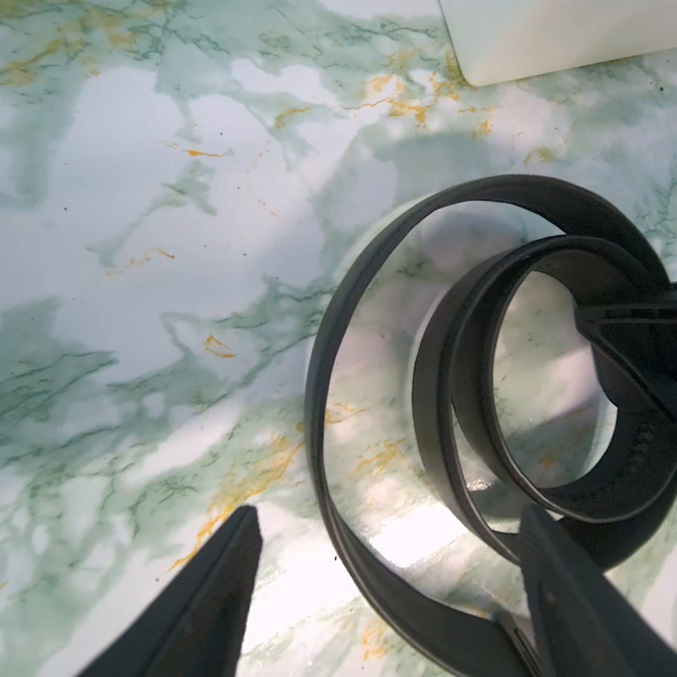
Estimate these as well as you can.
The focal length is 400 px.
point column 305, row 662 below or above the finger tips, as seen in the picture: below
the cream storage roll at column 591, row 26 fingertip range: 21.5 cm
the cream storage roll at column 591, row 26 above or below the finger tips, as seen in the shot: above
